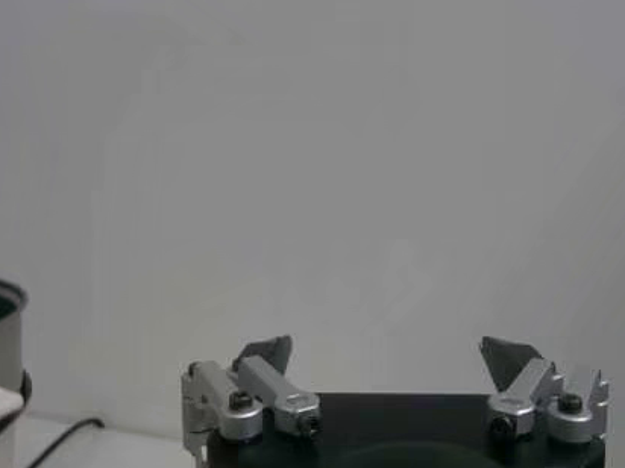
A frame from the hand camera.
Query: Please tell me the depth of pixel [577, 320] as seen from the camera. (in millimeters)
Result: Depth: 470 millimeters.
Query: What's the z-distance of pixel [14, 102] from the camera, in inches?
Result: I'd estimate 24.9 inches.
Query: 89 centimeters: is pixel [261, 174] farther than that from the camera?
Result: No
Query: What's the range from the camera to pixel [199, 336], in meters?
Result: 0.592 meters or so.
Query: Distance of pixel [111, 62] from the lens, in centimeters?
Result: 58.8 centimeters from the camera.
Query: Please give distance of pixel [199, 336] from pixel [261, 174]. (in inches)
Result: ~8.0 inches
